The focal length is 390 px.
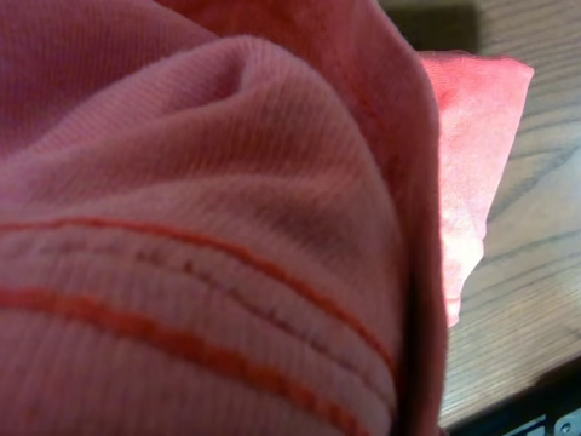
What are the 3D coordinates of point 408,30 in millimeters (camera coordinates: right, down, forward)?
(53, -84, 173)

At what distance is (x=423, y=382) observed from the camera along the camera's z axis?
78 mm

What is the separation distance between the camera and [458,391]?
281 millimetres

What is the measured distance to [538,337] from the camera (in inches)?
11.01

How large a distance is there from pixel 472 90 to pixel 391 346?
0.442ft

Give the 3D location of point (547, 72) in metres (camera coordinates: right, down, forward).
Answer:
(0.137, -0.078, 0.196)

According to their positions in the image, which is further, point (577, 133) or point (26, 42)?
point (577, 133)

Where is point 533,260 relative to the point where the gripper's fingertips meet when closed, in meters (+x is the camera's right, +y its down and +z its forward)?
(0.154, -0.005, 0.153)

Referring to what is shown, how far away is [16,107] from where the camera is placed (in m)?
0.15

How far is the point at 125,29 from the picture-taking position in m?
0.14

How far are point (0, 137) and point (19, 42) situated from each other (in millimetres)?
34

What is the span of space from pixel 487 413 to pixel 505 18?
286mm

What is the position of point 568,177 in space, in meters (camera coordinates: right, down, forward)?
(0.173, -0.025, 0.227)

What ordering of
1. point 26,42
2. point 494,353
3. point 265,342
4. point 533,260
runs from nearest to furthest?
point 265,342 → point 26,42 → point 533,260 → point 494,353

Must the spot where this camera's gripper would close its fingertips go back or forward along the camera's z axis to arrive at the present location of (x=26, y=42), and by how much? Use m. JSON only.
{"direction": "forward", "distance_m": 0.044}

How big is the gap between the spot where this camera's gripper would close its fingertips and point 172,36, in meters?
0.12

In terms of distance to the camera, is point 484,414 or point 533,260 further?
point 484,414

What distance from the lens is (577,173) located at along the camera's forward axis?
22.8cm

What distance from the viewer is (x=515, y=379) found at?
0.29 metres

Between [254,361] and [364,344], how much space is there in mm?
22

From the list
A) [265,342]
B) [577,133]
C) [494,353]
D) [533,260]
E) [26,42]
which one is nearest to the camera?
[265,342]

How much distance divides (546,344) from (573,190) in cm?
12.9

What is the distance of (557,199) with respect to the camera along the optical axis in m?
0.23

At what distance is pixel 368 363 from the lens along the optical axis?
0.222 feet

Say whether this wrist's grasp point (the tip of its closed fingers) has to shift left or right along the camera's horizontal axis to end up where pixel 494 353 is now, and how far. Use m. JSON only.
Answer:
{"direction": "right", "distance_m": 0.141}

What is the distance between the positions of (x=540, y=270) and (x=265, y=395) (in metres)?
0.26
